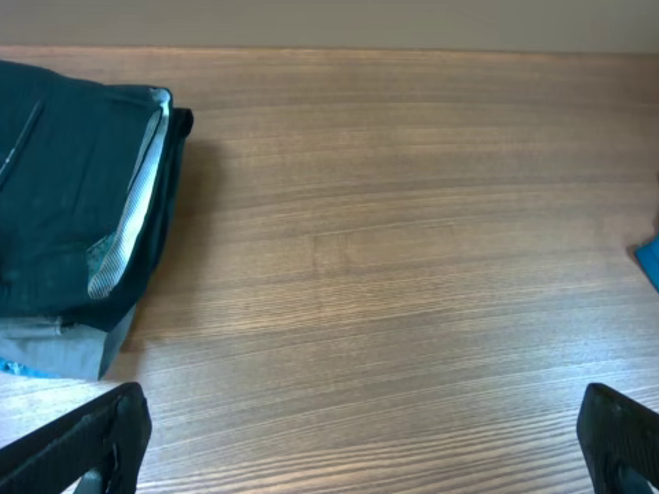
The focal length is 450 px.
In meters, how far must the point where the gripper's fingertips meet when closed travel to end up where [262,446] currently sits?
0.363

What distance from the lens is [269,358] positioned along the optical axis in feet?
1.472

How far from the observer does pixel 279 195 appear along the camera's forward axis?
1.707ft

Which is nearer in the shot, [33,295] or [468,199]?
[33,295]

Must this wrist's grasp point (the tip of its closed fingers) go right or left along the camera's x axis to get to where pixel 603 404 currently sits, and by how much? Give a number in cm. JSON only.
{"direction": "right", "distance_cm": 4.6}

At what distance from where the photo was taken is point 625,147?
605mm

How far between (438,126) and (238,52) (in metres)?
0.280

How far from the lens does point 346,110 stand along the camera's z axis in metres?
0.576

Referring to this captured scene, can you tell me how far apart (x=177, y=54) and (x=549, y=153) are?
50.7cm

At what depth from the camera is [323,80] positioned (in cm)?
59.1

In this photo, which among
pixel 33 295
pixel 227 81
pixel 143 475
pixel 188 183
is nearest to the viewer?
pixel 33 295

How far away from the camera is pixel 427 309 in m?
0.483

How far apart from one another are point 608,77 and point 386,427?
623mm

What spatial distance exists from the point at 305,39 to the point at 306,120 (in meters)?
0.120

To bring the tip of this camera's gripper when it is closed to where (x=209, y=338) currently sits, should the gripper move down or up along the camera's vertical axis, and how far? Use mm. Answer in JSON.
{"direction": "down", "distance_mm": 56}

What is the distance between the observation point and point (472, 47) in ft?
2.100

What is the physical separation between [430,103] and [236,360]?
410mm

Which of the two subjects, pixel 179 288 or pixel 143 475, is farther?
pixel 179 288

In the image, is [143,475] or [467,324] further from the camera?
[467,324]

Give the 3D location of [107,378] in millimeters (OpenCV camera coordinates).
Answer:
(-204, 122, 428)

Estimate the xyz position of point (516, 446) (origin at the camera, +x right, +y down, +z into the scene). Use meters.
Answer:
(0.191, 0.204, 0.436)

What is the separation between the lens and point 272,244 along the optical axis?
0.496 m

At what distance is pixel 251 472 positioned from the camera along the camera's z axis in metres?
0.408

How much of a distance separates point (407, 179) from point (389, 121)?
8.7cm

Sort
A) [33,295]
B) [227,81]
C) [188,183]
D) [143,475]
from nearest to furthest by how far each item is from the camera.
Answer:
[33,295]
[143,475]
[188,183]
[227,81]

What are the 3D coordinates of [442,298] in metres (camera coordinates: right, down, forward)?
(0.127, 0.058, 0.490)

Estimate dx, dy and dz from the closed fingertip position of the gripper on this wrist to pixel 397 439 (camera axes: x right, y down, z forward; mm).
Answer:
(60, 155, 335)
